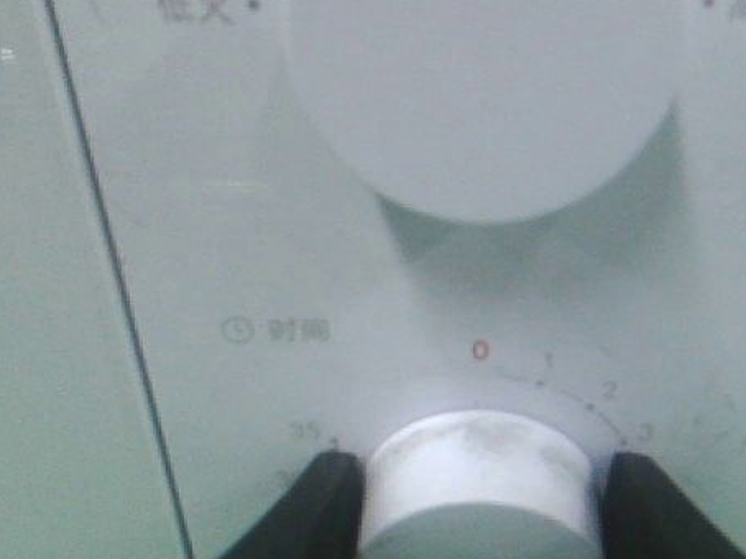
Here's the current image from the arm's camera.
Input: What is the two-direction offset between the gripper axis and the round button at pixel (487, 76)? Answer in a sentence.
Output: The end effector points straight at the round button at pixel (487, 76) after shifting 0 mm right and 64 mm up.
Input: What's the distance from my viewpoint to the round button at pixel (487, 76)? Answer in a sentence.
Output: The distance between the lens and the round button at pixel (487, 76) is 77 mm.
